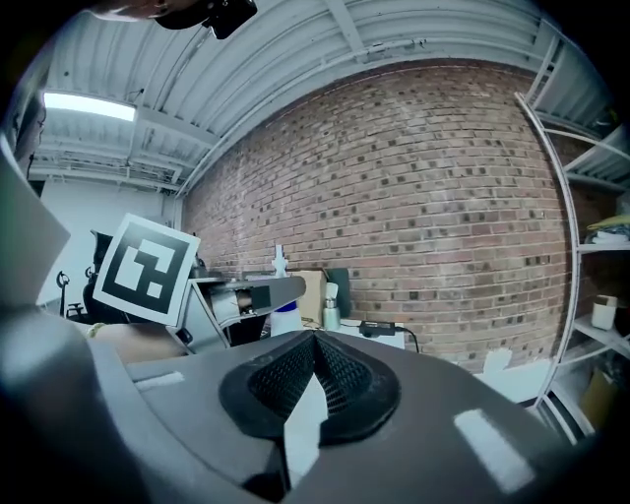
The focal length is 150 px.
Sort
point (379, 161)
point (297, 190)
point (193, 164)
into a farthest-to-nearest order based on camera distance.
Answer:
point (193, 164), point (297, 190), point (379, 161)

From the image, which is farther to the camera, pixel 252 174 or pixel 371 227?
pixel 252 174

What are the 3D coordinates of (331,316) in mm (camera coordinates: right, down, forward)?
(60, 257, 564)

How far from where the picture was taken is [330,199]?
0.829 metres

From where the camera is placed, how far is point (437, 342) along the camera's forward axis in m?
0.546

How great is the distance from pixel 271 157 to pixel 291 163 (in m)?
0.250

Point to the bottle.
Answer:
(283, 317)

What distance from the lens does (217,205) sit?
1444 mm

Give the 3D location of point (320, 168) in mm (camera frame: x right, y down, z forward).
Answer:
(27, -520, 857)

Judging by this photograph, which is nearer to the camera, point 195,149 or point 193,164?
point 195,149

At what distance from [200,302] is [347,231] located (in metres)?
0.755

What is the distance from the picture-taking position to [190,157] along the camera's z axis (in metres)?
1.623

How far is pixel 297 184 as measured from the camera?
36.79 inches

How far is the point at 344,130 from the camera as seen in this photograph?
0.777 meters

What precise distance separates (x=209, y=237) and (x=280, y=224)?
3.708ft

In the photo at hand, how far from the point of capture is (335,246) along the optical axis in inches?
32.10

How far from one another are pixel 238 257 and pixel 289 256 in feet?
1.896

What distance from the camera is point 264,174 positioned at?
108.6cm
